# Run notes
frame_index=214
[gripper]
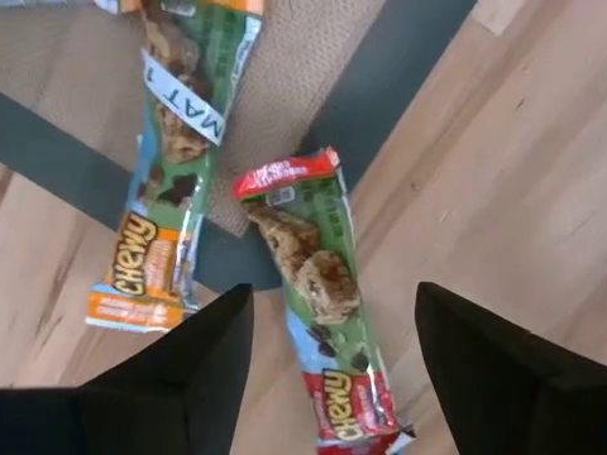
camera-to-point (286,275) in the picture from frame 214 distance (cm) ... 15.4
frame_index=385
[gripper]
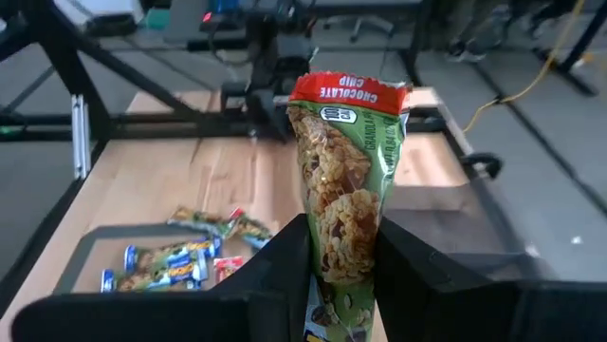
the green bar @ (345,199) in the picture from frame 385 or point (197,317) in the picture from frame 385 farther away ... green bar @ (345,199) in the picture from frame 385
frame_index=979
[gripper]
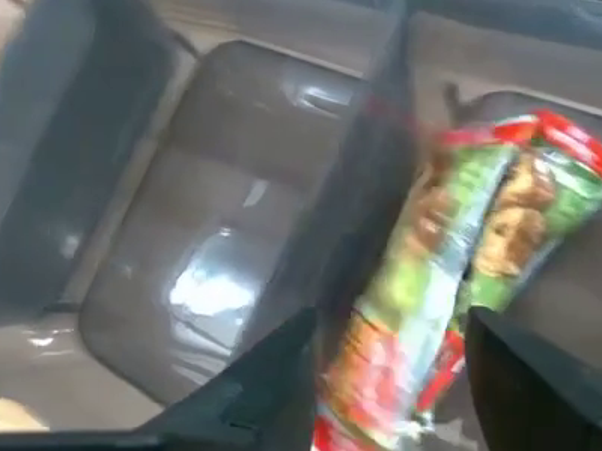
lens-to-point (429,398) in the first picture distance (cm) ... 17.6
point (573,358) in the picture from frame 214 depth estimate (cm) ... 6.5
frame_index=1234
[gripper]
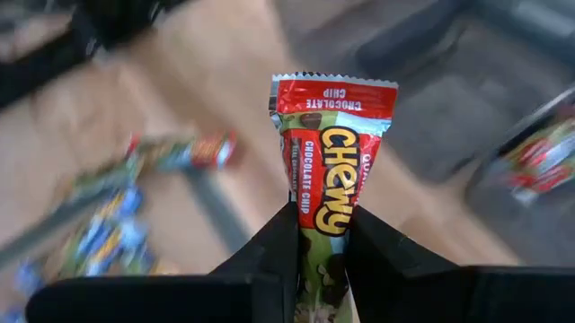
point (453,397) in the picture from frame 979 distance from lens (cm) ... 18.2
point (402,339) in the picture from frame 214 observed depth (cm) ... 17.1
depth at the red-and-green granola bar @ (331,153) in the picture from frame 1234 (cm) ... 9.5
